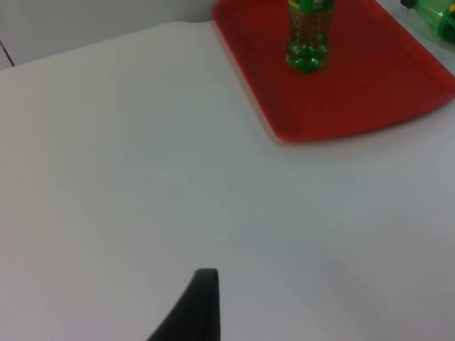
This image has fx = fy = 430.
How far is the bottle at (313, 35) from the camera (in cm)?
58.8
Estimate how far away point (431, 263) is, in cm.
42.9
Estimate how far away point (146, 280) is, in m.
0.437
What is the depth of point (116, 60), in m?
0.680
